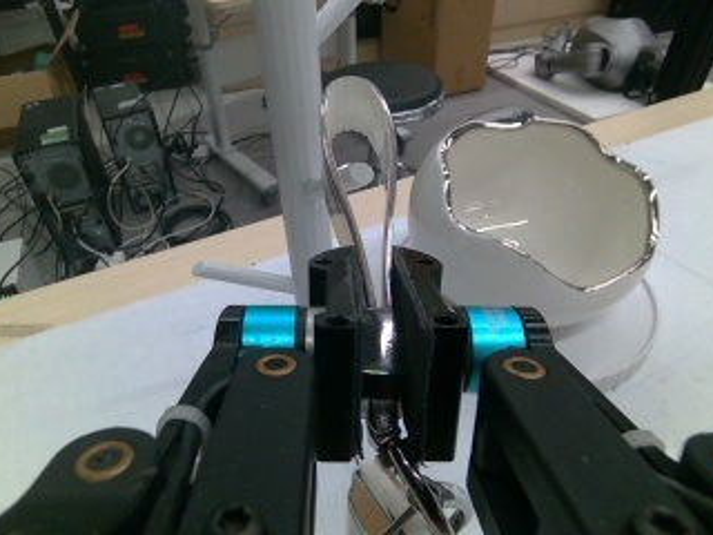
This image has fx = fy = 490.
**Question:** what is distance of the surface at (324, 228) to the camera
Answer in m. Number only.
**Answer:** 0.201

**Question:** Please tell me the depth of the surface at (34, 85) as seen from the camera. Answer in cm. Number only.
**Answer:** 183.5

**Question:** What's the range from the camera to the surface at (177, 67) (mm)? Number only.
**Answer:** 2435

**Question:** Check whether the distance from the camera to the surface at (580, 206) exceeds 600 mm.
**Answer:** No.

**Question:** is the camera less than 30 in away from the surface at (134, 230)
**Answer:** No.

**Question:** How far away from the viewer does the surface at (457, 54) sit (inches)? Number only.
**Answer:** 90.2

